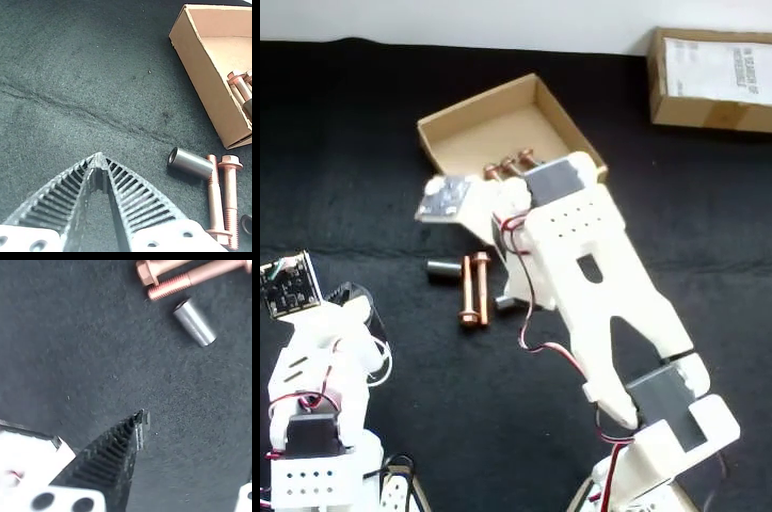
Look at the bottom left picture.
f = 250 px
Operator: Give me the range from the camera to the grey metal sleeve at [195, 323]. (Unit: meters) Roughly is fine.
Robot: Approx. 0.19 m.
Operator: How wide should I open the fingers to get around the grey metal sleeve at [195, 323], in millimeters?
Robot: Approx. 17 mm.
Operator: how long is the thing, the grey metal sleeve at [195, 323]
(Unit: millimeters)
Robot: Approx. 41 mm.
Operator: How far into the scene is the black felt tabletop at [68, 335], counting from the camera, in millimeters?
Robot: Approx. 201 mm.
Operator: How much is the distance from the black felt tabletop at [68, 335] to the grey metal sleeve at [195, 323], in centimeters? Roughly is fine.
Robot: Approx. 10 cm.
